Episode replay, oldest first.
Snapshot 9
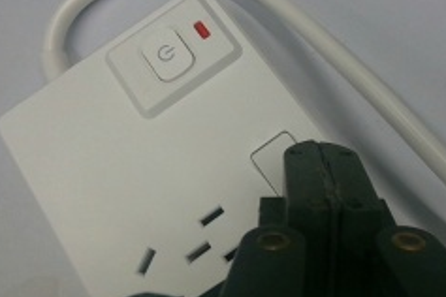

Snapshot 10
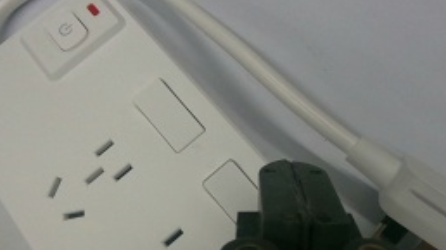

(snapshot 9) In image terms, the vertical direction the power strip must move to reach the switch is up.
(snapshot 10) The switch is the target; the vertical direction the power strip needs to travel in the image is up.
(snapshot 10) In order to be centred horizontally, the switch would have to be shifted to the right.
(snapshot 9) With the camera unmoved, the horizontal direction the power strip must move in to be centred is right.
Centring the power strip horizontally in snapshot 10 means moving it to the right.
